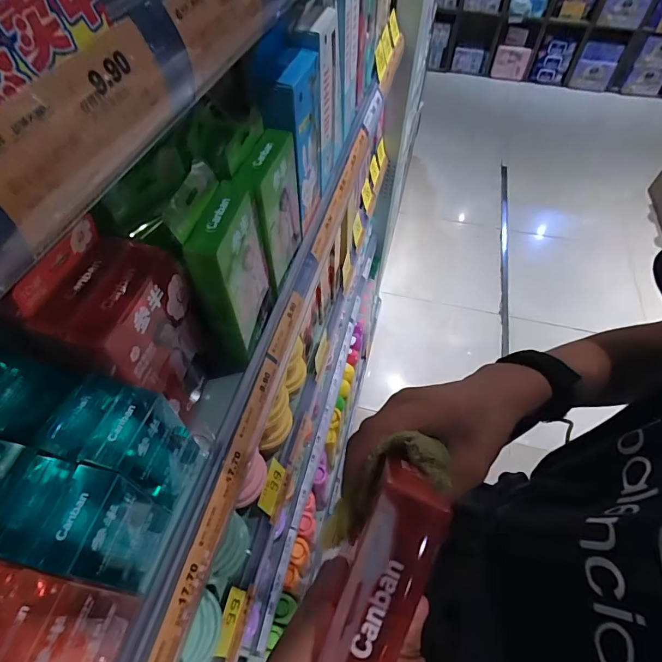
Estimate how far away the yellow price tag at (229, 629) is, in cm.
52.0
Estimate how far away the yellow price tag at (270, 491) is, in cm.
61.6
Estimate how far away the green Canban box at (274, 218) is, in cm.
41.1
